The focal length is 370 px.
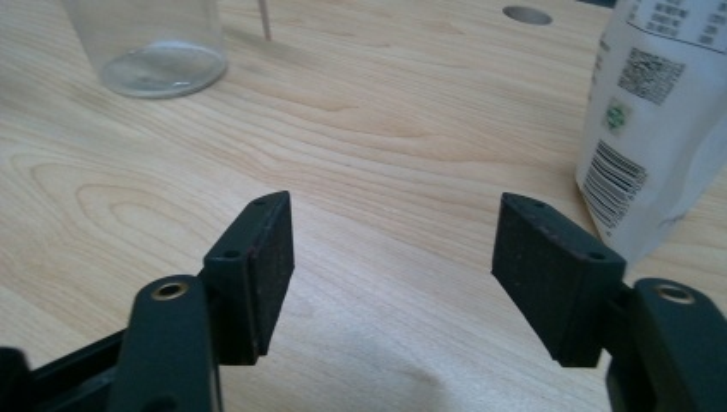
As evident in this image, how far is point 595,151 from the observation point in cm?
16.3

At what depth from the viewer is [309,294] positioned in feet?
0.463

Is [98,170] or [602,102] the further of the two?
[98,170]

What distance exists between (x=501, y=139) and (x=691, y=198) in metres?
0.098

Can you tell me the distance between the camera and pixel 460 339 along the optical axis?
0.437ft

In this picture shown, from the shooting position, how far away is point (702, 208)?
7.54 inches

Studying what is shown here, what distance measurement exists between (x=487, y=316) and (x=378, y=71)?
0.190 m

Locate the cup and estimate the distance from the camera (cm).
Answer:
[158,52], 20.3 cm

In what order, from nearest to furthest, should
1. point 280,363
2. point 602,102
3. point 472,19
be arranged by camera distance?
point 280,363, point 602,102, point 472,19

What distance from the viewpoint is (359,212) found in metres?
0.172

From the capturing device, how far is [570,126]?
0.236 m

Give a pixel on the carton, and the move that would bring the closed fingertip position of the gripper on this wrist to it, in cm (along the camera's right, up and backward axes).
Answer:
(652, 110), offset (9.6, 4.1, -2.1)

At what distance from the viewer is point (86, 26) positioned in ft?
0.634

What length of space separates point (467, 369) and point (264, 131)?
156 mm

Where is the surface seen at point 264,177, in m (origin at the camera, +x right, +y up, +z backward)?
(-0.048, 0.014, -0.182)

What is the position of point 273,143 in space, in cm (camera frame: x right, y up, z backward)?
(-4.8, 3.4, -20.1)

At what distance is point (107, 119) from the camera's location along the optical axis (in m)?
0.205

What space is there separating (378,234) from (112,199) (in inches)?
4.70

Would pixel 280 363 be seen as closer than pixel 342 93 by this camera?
Yes
